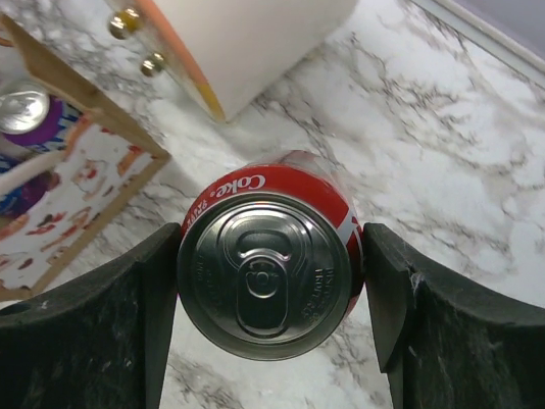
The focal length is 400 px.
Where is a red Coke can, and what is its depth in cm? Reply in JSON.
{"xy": [271, 255], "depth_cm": 11.9}
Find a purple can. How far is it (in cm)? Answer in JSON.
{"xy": [33, 119], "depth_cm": 35.2}
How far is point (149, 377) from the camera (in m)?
0.104
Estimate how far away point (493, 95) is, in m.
0.473
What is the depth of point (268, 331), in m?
0.122
